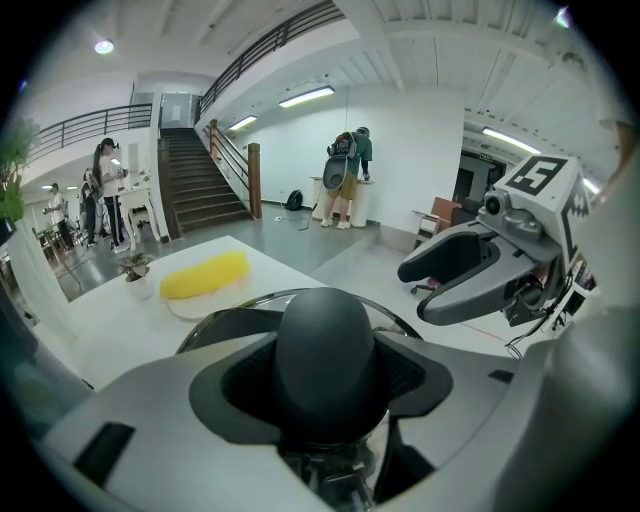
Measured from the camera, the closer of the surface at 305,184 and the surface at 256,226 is the surface at 256,226.
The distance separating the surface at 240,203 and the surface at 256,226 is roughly 0.84 meters.
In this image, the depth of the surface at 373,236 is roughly 2.34 meters.
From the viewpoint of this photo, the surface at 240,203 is 2.51 meters away.
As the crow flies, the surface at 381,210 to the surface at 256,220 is 2.18 meters.
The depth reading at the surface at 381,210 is 2.51 meters.
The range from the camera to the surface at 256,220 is 2.42 meters.
